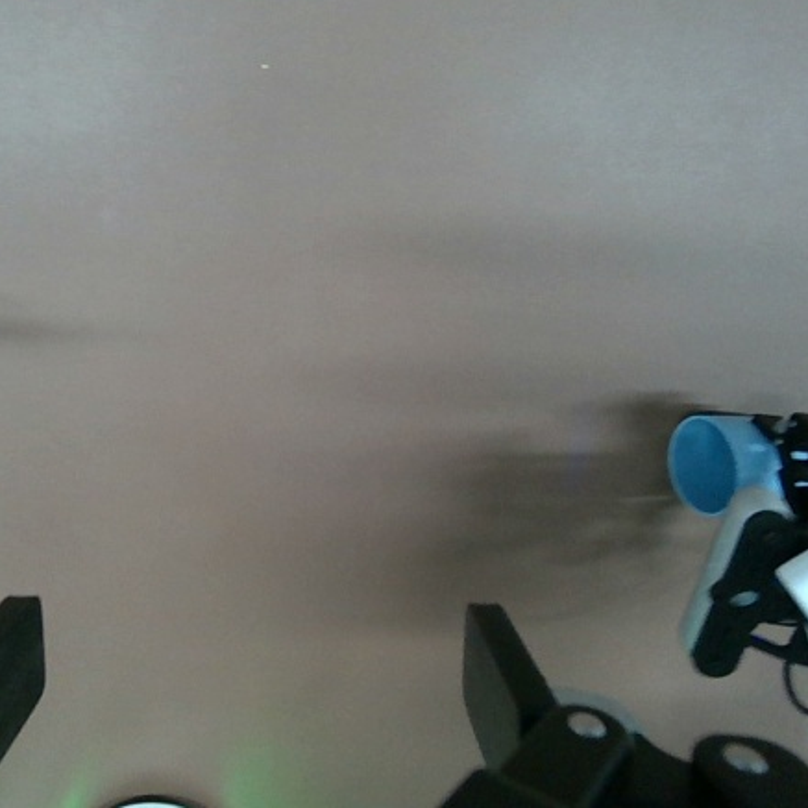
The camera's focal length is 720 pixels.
Question: Based on this wrist cam shot, is the light-blue cup seen at (720,455) left of where the TCP is now? Write 1 for yes and 0 for no.
Answer: 0

Question: Camera distance of the light-blue cup seen at (720,455)?
Answer: 19 in.

